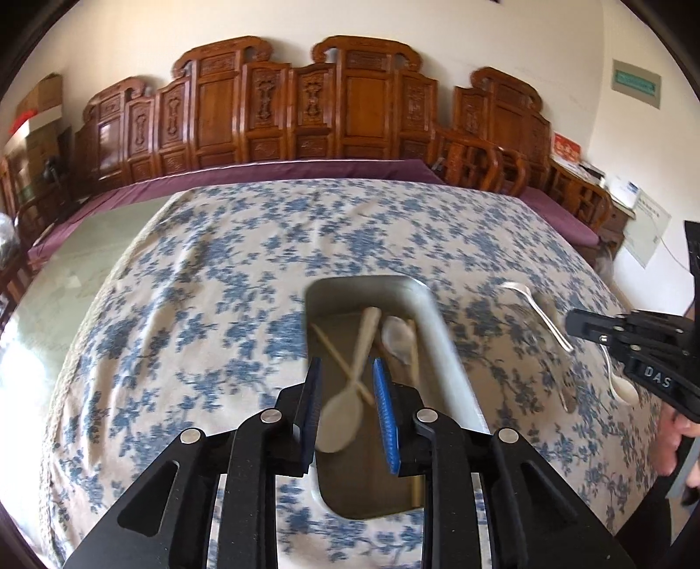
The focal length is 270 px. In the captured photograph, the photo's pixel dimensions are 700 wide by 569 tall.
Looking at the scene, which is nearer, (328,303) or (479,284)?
(328,303)

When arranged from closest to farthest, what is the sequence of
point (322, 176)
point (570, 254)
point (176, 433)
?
point (176, 433) < point (570, 254) < point (322, 176)

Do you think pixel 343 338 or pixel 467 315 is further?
pixel 467 315

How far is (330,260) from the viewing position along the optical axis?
36.9 cm

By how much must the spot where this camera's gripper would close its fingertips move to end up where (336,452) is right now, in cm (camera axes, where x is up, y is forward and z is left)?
(-9.1, 6.3, 1.0)

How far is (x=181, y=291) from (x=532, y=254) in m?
0.609

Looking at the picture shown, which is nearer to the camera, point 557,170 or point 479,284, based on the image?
point 479,284

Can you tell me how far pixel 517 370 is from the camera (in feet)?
0.841

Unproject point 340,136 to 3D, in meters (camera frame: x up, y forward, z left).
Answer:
(0.748, 1.086, 0.043)

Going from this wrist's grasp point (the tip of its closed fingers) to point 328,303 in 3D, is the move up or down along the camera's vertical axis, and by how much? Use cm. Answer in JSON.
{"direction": "up", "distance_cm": 2.9}

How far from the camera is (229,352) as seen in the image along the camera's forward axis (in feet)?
0.834

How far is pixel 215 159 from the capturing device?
105.5 cm

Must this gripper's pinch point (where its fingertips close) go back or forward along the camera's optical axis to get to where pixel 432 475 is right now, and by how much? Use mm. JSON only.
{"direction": "back", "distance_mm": 76}

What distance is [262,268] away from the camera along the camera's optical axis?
347 mm

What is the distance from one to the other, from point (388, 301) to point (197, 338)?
8.43 inches

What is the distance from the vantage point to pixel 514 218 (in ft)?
1.853

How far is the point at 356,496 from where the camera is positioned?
167mm

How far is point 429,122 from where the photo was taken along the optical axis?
3.520 ft

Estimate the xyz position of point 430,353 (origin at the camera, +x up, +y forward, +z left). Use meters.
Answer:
(-0.057, 0.262, -0.082)

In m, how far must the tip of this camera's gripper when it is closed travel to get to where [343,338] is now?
0.144

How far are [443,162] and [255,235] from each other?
0.985m

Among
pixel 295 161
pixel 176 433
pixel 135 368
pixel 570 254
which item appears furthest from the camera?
pixel 295 161

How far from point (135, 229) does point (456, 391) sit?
632 millimetres

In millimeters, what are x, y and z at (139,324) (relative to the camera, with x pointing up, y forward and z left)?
(-34, 262, 263)

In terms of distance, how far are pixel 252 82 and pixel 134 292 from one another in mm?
1162

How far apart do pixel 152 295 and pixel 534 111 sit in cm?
189.3

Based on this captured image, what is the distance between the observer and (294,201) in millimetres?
504
